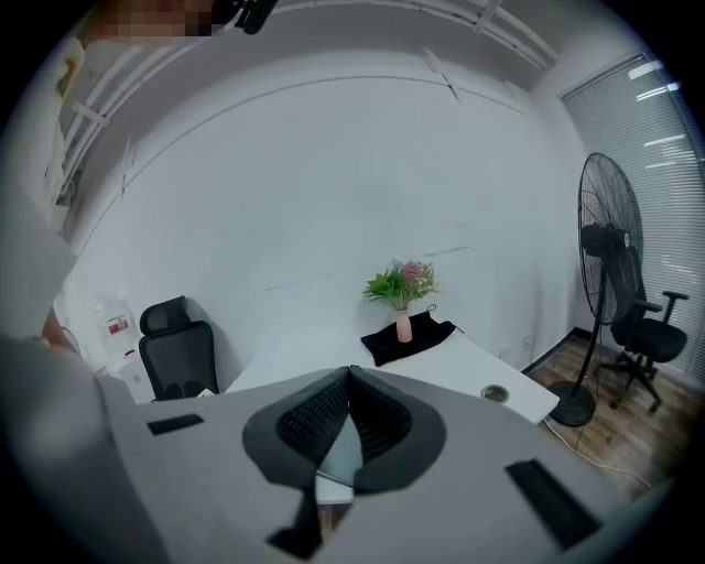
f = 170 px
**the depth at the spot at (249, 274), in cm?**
65.0

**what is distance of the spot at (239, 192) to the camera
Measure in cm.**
60.2

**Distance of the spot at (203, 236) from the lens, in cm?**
61.3

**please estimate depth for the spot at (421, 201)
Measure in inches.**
25.7

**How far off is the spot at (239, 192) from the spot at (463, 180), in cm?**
105.3

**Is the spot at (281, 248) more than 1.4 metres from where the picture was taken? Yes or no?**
No

